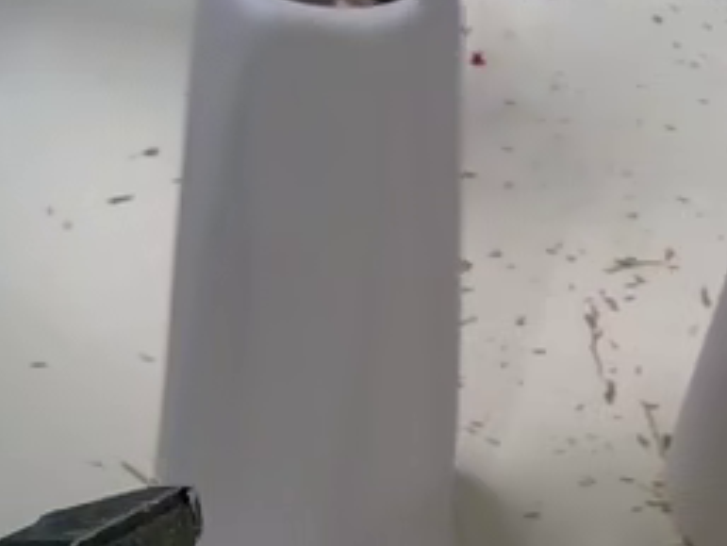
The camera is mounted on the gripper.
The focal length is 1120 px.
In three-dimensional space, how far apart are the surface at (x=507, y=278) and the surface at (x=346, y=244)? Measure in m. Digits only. 0.172
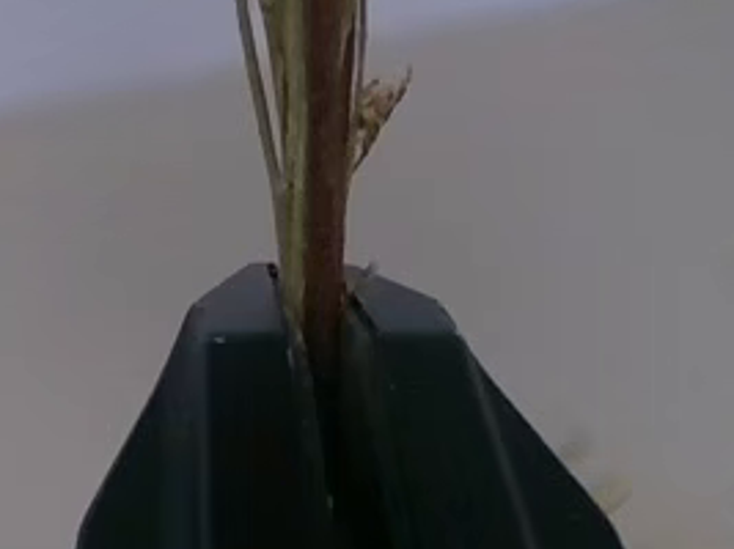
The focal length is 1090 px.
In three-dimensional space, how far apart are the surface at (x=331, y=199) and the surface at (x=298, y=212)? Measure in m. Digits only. 0.003
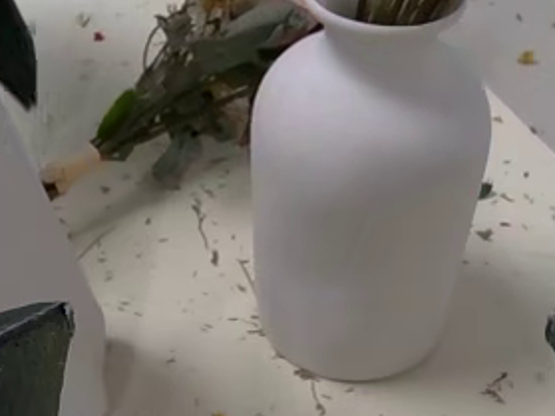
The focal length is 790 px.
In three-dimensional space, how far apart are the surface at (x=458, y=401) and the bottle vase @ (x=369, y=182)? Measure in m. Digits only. 0.106
